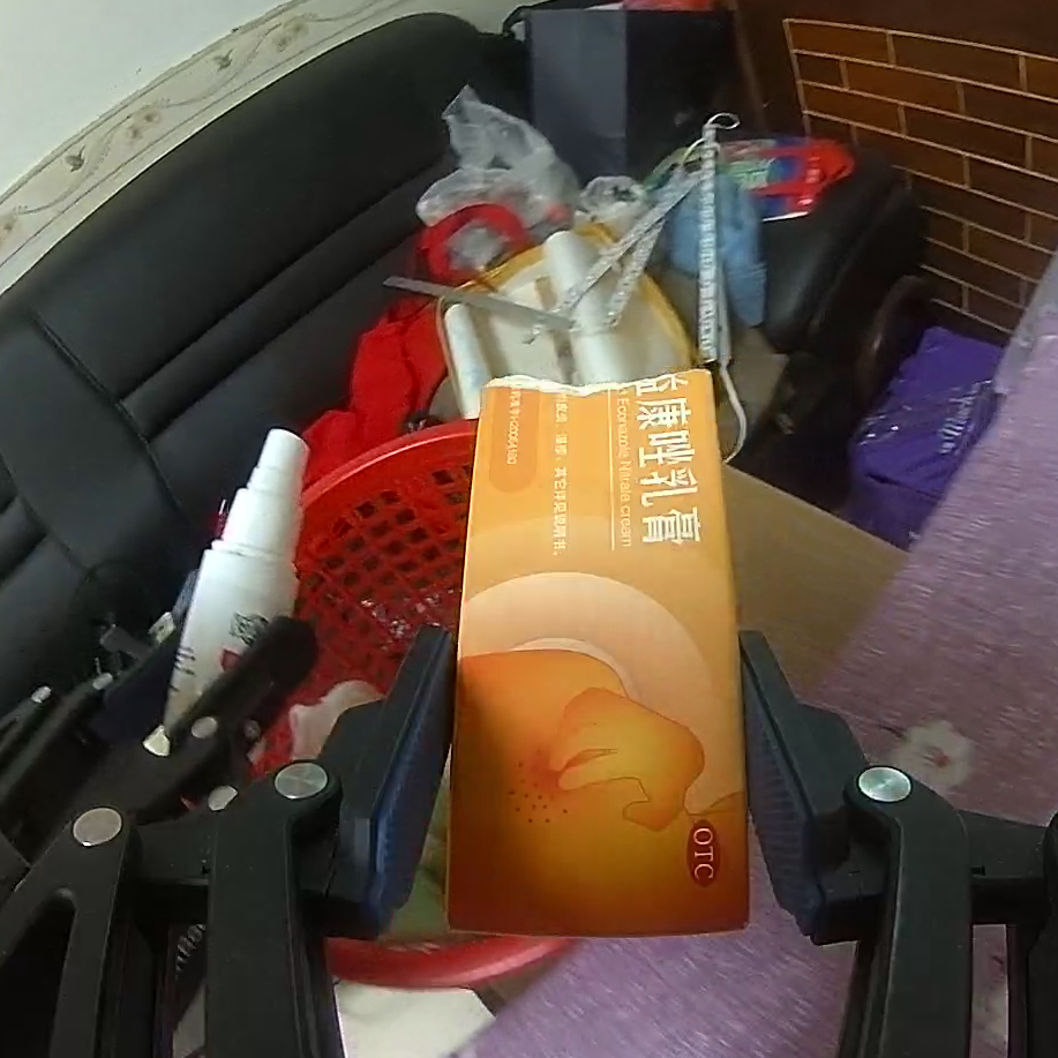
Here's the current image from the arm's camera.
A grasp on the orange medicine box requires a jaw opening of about 0.043 m.
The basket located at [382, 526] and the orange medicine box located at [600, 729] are 0.215 m apart.
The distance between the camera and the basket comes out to 0.293 m.
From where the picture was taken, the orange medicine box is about 0.098 m away.
